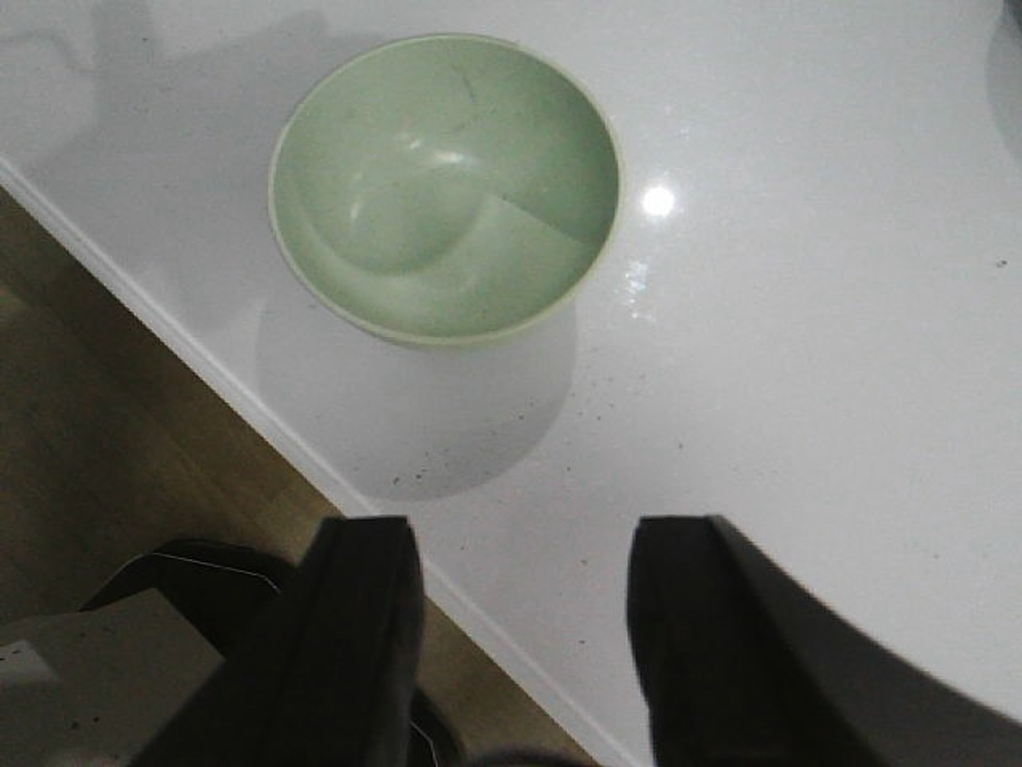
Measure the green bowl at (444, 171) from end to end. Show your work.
Actual size ≈ 12.9 cm
Edge pixels: (270, 189), (617, 189)
Size in pixels = 617 − 270 = 347 px
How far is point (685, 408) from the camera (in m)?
0.33
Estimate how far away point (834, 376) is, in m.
0.33
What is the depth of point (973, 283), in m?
0.35
